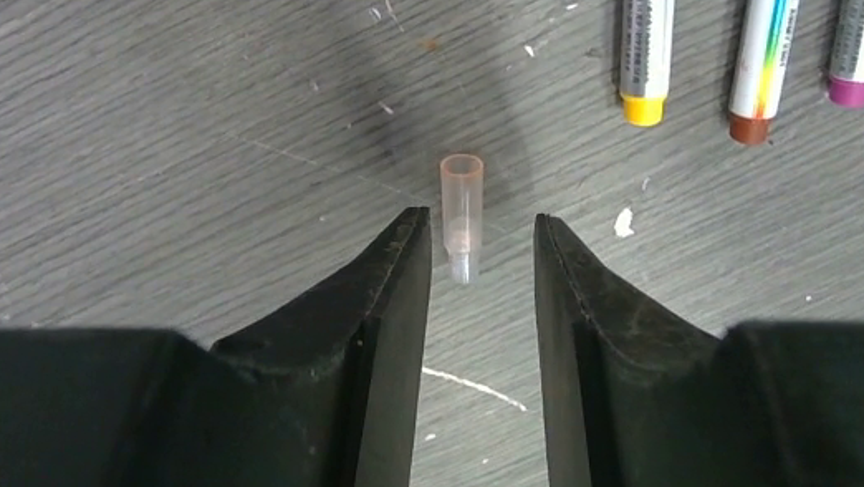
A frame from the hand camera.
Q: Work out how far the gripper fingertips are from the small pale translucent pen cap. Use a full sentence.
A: The gap from the gripper tips to the small pale translucent pen cap is around 1.5 cm.
